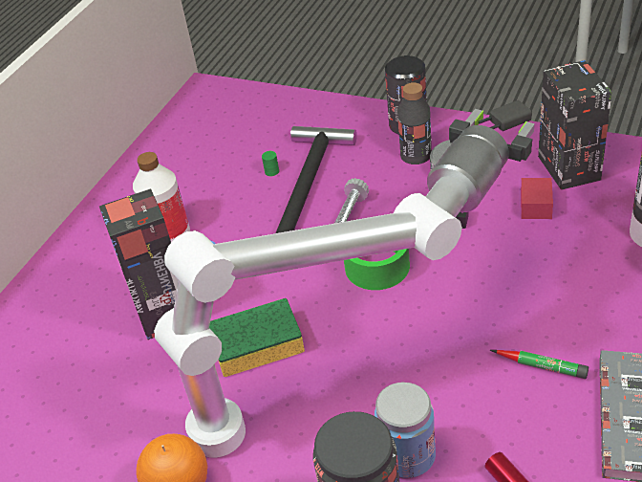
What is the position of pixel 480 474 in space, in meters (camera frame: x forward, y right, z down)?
(1.079, 0.186, 0.273)

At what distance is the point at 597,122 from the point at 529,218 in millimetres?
169

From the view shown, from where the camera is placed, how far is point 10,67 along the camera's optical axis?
1.341m

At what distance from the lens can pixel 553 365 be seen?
1.165 meters

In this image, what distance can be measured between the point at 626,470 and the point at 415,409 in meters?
0.247

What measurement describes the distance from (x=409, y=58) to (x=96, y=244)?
0.591m

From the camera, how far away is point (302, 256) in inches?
39.18

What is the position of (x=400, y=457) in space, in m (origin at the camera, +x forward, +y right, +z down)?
(1.053, 0.091, 0.247)

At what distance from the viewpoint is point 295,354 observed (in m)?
1.239

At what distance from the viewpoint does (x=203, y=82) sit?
1765 mm

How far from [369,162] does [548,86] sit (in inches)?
12.47

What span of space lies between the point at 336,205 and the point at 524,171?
11.87 inches

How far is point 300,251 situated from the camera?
99.3cm

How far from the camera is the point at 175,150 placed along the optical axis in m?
1.614

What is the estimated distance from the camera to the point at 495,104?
2711mm

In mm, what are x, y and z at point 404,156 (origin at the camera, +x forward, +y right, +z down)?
(1509, 137, -138)

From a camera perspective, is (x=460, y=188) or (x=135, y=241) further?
(x=135, y=241)

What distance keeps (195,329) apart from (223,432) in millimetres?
180

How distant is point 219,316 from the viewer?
4.299ft
